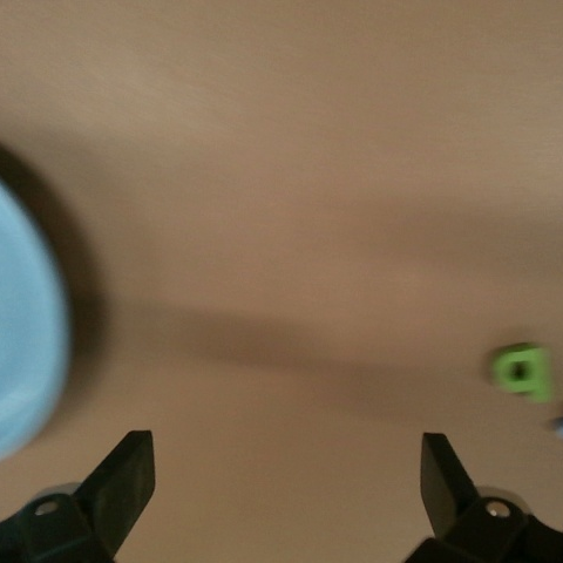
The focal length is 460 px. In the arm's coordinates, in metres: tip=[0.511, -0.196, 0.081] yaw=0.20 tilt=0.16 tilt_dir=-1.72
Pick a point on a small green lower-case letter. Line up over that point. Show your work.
Small green lower-case letter: pixel (521, 364)
Spot straight below the gripper: (305, 361)
Gap right in the picture ≈ 0.115 m
Gap up in the picture ≈ 0.000 m
Picture right, in the arm's axes = (cos(yaw), sin(yaw)) = (cos(0.20), sin(0.20)) = (0.980, 0.199)
Picture up, in the arm's axes = (-sin(yaw), cos(yaw)) = (-0.199, 0.980)
Move = gap right × picture right + gap up × picture up = 0.115 × (0.980, 0.199) + 0.000 × (-0.199, 0.980) = (0.113, 0.023) m
Goal = tip + move = (0.511, -0.196) + (0.113, 0.023) = (0.624, -0.173) m
Length of the move = √(0.113² + 0.023²) = 0.115 m
Lined up before moving (within 0.02 m)? 0.115 ≥ 0.02, so no
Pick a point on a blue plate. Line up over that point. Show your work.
Blue plate: pixel (2, 327)
Spot straight below the gripper: (305, 361)
Gap right in the picture ≈ -0.168 m
Gap up in the picture ≈ 0.021 m
Picture right, in the arm's axes = (cos(yaw), sin(yaw)) = (cos(0.20), sin(0.20)) = (0.980, 0.199)
Picture up, in the arm's axes = (-sin(yaw), cos(yaw)) = (-0.199, 0.980)
Move = gap right × picture right + gap up × picture up = -0.168 × (0.980, 0.199) + 0.021 × (-0.199, 0.980) = (-0.169, -0.013) m
Goal = tip + move = (0.511, -0.196) + (-0.169, -0.013) = (0.342, -0.209) m
Length of the move = √((-0.169)² + (-0.013)²) = 0.169 m
Lined up before moving (within 0.02 m)? 0.169 ≥ 0.02, so no
